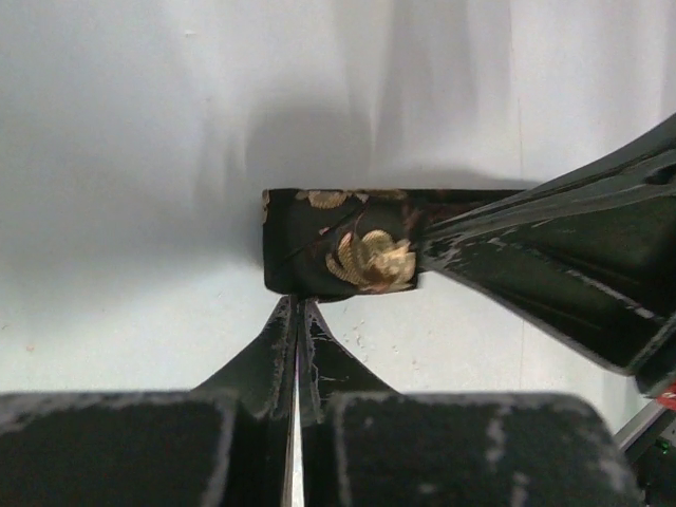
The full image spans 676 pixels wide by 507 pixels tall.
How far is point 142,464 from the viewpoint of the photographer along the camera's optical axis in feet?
0.099

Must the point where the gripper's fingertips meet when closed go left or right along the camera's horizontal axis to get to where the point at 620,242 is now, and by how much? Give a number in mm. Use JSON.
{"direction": "right", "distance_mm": 102}

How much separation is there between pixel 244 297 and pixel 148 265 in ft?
0.119

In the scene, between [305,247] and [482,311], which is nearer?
[305,247]

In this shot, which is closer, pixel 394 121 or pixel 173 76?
pixel 173 76

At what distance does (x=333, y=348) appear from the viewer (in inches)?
3.93

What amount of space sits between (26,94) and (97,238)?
41mm

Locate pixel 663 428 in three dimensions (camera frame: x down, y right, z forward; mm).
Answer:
(168, 312, 456)

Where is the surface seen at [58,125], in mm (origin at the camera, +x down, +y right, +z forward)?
(-35, -76, 117)

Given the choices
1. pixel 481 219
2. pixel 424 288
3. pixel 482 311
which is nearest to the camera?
pixel 481 219

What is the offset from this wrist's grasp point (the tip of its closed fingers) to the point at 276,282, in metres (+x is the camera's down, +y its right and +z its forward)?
(-0.008, -0.008, 0.007)

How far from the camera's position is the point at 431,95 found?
20.5 centimetres

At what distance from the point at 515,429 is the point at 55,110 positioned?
0.431 feet

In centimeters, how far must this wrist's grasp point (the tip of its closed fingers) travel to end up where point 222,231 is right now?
3.6

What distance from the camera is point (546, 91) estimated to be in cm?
26.2

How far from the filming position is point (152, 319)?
140 millimetres

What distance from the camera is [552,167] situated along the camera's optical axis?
0.277m

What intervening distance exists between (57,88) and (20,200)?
0.103ft

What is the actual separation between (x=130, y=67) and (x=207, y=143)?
0.031 m

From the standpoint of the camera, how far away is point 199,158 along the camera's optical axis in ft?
0.468

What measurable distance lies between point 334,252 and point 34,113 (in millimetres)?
92

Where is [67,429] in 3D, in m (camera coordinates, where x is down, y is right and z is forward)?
(0.013, -0.020, 0.031)

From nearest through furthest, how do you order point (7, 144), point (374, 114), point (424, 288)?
point (7, 144) < point (374, 114) < point (424, 288)

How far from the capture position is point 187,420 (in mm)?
32

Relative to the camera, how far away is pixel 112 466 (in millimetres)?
30

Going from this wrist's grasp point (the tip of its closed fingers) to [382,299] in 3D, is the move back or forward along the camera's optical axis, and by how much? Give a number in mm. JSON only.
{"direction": "forward", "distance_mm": 56}

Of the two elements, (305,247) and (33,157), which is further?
(305,247)
